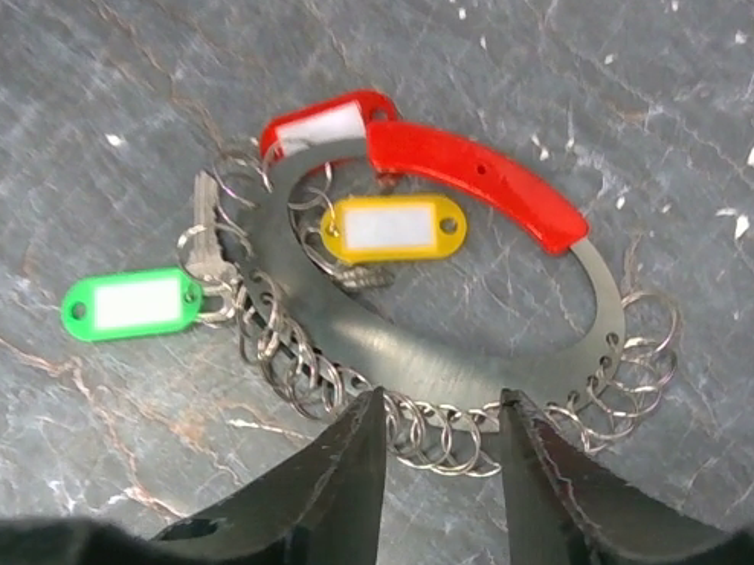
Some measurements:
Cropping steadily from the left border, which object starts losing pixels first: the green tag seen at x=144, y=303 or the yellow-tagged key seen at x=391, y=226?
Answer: the green tag
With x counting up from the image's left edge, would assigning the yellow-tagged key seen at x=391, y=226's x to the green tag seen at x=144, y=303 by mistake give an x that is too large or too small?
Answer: too large
